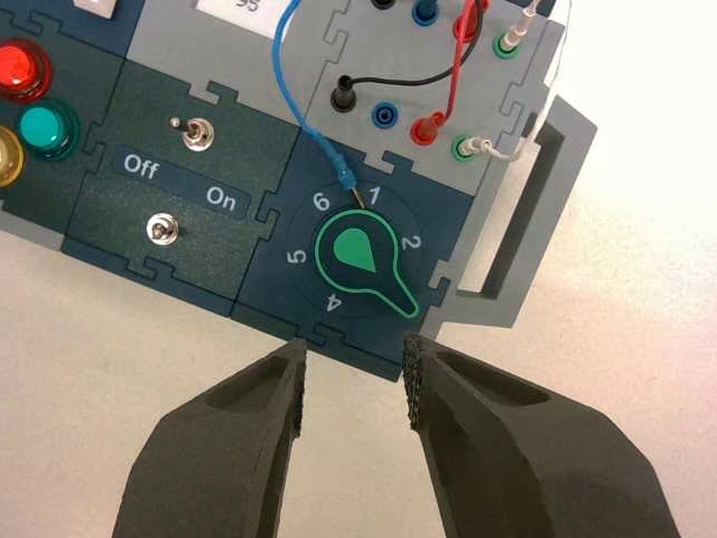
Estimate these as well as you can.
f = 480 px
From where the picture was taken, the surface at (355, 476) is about 357 mm away.
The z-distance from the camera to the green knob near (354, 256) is 234 mm.
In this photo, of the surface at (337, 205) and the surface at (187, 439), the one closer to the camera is the surface at (187, 439).
